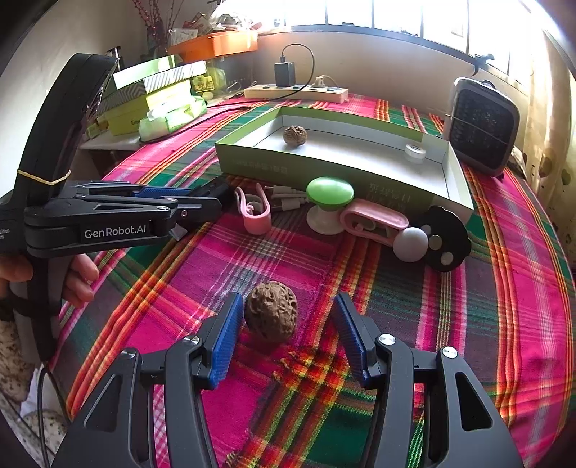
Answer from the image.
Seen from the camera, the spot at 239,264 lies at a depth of fifteen centimetres.
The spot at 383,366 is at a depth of seven centimetres.
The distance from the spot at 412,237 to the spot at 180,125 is forty-three centimetres.
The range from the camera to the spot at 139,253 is sixteen centimetres.
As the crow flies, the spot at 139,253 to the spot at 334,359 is seventeen centimetres.
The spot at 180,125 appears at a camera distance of thirty-five centimetres.
